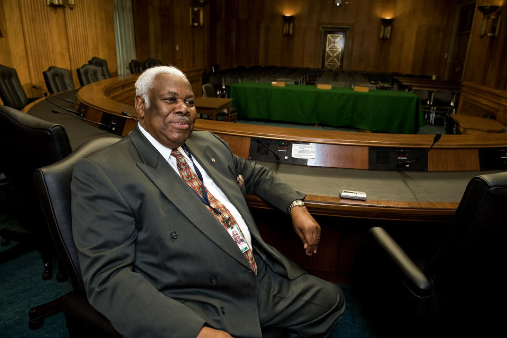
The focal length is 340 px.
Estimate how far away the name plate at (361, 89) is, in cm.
589.8
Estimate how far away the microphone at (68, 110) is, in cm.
314.6
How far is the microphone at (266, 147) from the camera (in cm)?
188.0
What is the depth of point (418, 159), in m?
1.762
